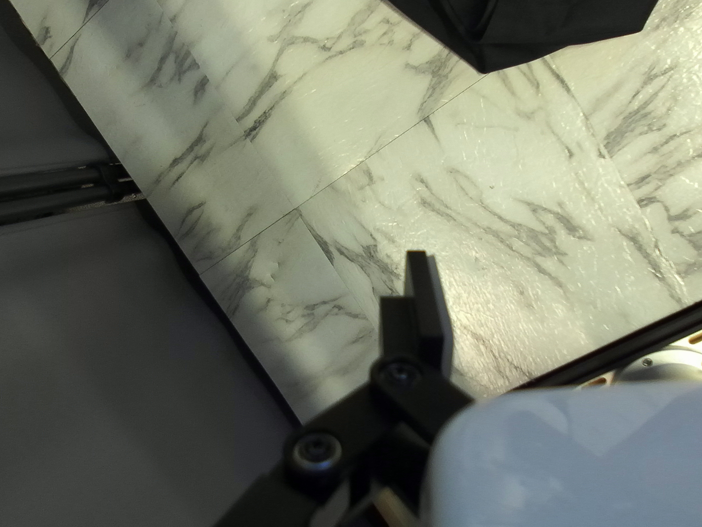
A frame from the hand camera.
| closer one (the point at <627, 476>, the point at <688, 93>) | The point at <627, 476>. |
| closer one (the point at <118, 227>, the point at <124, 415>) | The point at <124, 415>. |
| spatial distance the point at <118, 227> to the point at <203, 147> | 135 mm. |
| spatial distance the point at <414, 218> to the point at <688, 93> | 282 mm. |
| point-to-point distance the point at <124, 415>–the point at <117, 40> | 418 mm. |
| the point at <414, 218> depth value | 579 mm. |
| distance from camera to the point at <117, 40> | 613 mm. |
